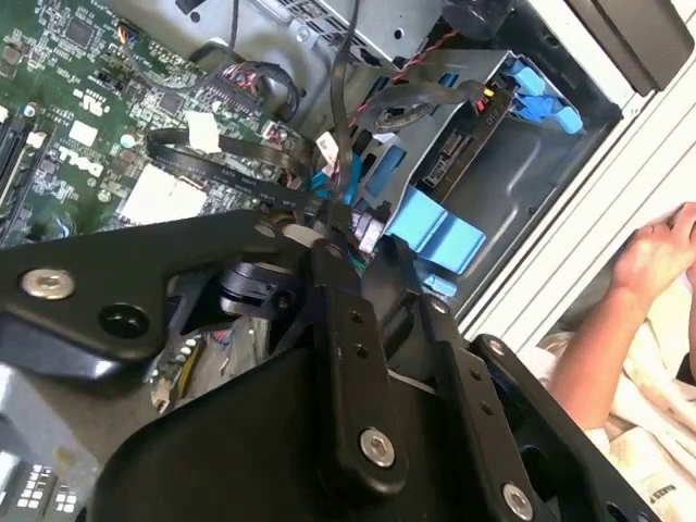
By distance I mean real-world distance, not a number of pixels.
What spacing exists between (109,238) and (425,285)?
176 millimetres

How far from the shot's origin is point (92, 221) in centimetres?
29.3

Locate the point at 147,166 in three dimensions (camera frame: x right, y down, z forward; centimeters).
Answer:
(-13.2, -6.2, 28.3)

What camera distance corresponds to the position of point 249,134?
0.298 metres

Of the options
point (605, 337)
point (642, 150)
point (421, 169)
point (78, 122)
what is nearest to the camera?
point (421, 169)

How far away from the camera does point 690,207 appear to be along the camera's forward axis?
2.065 ft

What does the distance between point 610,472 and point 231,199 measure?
0.280 meters

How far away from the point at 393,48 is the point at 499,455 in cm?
21.1

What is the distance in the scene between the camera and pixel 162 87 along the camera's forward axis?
268mm

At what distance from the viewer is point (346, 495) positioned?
0.198ft

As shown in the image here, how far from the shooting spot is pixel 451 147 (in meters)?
0.204

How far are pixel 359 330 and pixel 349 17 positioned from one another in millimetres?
183

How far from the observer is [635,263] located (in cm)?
62.7

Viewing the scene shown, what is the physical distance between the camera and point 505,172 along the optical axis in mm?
261

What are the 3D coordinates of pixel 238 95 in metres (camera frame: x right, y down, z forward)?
(-0.072, -0.109, 0.282)

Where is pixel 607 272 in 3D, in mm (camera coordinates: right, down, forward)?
(442, 20, 725)

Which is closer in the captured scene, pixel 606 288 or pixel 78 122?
pixel 78 122

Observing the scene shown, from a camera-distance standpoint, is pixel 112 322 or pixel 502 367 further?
pixel 502 367

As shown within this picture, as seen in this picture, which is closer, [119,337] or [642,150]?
[119,337]

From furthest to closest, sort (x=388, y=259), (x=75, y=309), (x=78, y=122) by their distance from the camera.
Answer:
(x=78, y=122) → (x=388, y=259) → (x=75, y=309)

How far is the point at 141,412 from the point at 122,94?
0.262m

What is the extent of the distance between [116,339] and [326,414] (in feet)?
0.111

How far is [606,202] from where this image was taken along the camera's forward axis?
17.99 inches
